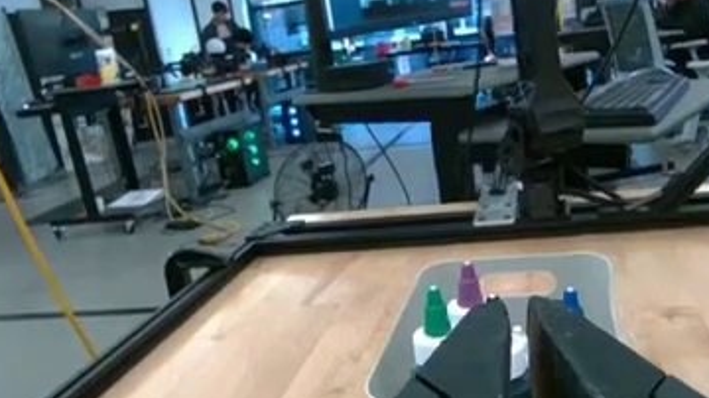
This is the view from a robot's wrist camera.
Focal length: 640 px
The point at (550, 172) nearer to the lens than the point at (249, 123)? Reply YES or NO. YES
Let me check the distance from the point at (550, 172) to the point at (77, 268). The vector from the point at (550, 172) to the point at (77, 268) has a length of 11.7 ft.
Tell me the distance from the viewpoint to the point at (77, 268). The point at (77, 268) sits 12.5 ft from the camera.
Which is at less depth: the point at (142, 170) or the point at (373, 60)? From the camera's viewpoint, the closer of the point at (142, 170) and the point at (373, 60) is the point at (373, 60).
